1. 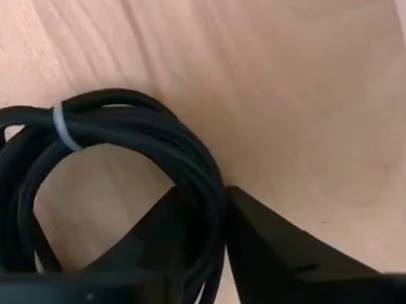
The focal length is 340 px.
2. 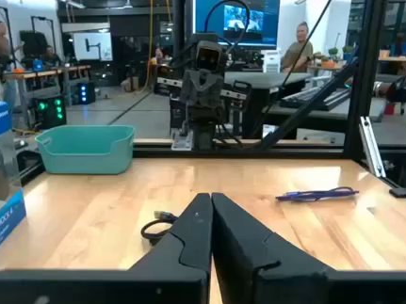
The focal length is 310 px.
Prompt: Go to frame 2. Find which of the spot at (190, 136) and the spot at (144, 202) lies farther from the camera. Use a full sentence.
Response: Between the spot at (190, 136) and the spot at (144, 202), the object deeper in the scene is the spot at (190, 136).

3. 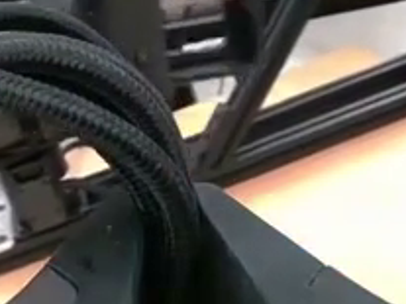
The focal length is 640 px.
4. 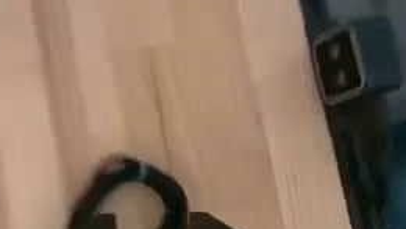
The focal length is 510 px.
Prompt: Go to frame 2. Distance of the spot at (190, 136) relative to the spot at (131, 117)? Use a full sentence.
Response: The distance of the spot at (131, 117) from the spot at (190, 136) is about 165.4 inches.

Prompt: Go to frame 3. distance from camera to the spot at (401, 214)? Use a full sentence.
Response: Looking through the camera, the spot at (401, 214) is about 17.5 inches away.

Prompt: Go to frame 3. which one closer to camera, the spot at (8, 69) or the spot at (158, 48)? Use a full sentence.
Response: When the spot at (8, 69) and the spot at (158, 48) are compared by distance to the camera, the closer is the spot at (8, 69).

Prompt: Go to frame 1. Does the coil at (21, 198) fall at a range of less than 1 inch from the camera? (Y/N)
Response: N

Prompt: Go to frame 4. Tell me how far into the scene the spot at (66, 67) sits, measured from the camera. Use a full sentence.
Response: The camera sees the spot at (66, 67) at a depth of 13.0 inches.

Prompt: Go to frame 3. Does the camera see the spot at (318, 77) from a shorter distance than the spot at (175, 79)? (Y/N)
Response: N

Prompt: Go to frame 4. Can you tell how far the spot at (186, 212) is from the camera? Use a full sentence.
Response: The spot at (186, 212) lies at roughly 12.7 inches from the camera.

